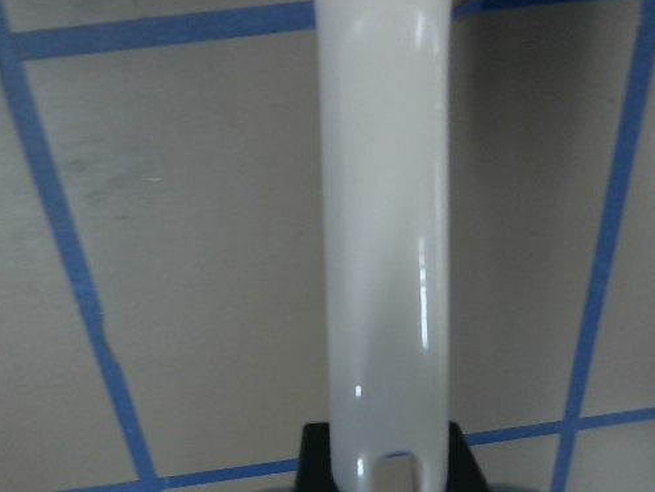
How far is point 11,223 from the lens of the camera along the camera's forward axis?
0.25 meters

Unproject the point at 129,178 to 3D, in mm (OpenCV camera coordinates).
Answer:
(-79, -27, 244)

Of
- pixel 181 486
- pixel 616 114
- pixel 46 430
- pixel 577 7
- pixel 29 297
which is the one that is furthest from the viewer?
pixel 181 486

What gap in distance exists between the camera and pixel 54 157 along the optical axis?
0.24m

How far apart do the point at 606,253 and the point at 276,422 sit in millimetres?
186

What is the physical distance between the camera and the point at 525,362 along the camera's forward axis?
1.043ft

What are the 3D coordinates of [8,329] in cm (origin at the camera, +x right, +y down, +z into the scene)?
(-14.4, 3.7, 27.7)

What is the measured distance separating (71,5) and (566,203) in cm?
21.2

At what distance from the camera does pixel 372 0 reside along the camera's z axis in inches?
3.89

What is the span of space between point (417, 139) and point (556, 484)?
1.117 ft

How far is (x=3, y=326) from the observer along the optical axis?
0.28 meters

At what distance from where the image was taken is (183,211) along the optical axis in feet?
0.83

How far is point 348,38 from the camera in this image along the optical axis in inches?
3.96

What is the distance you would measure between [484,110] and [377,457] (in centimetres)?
16.6

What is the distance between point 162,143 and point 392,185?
156 mm

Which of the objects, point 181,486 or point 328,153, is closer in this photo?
point 328,153

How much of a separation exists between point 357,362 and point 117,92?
6.35 inches

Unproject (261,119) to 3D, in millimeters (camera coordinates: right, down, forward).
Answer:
(-25, -49, 236)

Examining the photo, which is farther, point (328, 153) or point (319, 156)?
point (319, 156)

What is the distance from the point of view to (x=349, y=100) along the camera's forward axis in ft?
0.34

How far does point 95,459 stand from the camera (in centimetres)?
32.6

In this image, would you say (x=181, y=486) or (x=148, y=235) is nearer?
(x=148, y=235)

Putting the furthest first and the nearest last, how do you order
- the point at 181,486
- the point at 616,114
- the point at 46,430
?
1. the point at 181,486
2. the point at 46,430
3. the point at 616,114
